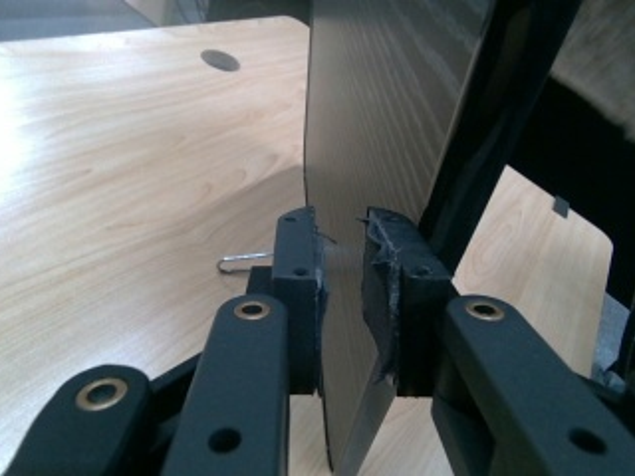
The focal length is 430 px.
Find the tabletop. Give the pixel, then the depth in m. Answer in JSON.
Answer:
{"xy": [74, 179], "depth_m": 0.316}

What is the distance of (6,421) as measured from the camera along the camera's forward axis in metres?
0.202

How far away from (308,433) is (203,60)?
1.432 ft

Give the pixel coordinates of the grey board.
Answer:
(383, 110)

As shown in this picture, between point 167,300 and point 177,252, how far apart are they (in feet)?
0.138

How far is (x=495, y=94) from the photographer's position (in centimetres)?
6.8

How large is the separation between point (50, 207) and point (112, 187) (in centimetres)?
4.7

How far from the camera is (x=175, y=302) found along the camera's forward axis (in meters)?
0.281

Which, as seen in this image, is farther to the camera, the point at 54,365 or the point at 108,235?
the point at 108,235

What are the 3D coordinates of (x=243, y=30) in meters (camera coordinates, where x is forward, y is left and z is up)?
(0.607, 0.107, 0.296)

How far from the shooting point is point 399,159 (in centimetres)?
11.0

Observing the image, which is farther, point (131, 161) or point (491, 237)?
point (491, 237)

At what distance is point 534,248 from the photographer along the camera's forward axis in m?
0.499

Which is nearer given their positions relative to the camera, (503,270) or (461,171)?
(461,171)

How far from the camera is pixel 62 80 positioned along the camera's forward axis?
0.387m

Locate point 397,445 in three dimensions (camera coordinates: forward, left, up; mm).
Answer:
(275, -51, -132)

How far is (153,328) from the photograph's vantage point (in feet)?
0.862

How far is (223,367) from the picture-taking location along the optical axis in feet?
0.196

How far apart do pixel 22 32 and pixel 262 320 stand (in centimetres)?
193.9

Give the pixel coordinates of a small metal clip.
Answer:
[243, 258]
